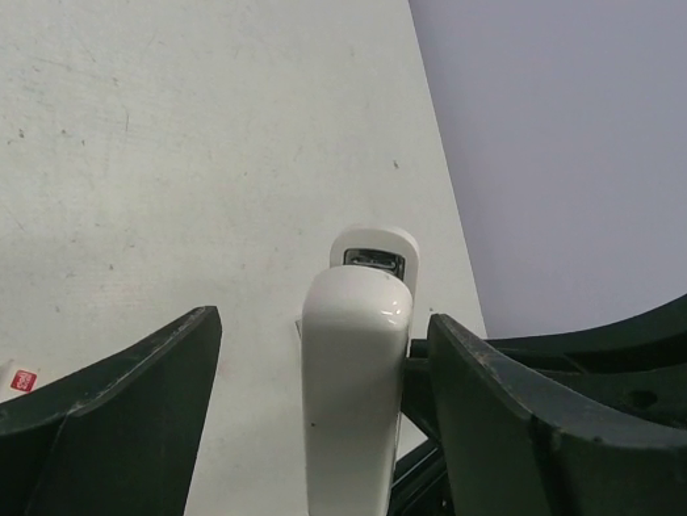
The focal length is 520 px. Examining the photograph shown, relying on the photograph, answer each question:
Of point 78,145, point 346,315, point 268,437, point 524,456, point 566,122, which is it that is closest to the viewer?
point 524,456

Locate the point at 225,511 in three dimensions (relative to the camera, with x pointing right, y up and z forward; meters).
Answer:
(-0.073, -0.157, 0.316)

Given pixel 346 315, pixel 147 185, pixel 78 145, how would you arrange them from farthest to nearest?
pixel 147 185, pixel 78 145, pixel 346 315

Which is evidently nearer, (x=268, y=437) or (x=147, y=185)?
(x=147, y=185)

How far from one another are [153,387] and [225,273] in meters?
0.269

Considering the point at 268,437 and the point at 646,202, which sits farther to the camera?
the point at 646,202

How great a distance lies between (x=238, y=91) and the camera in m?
0.423

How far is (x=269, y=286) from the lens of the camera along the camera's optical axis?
399 millimetres

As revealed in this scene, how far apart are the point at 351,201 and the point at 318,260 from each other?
9.9 cm

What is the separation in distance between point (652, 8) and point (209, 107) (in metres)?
0.623

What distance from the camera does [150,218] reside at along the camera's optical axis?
32.2cm

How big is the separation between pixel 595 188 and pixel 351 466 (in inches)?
26.74

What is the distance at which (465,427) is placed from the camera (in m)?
0.102

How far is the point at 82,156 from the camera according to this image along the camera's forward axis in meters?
0.292

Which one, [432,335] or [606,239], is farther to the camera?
[606,239]

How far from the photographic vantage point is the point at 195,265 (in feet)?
1.121

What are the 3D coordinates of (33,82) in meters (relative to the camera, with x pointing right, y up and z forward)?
(-0.169, 0.096, 0.278)

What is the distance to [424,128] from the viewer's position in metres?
0.754

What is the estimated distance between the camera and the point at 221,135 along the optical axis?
0.392m

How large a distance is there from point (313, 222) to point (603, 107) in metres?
0.490

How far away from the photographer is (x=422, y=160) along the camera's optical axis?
715 mm

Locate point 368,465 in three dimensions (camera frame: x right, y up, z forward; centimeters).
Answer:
(0.8, -6.3, 15.6)

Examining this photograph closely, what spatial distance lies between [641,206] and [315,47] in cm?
47.7
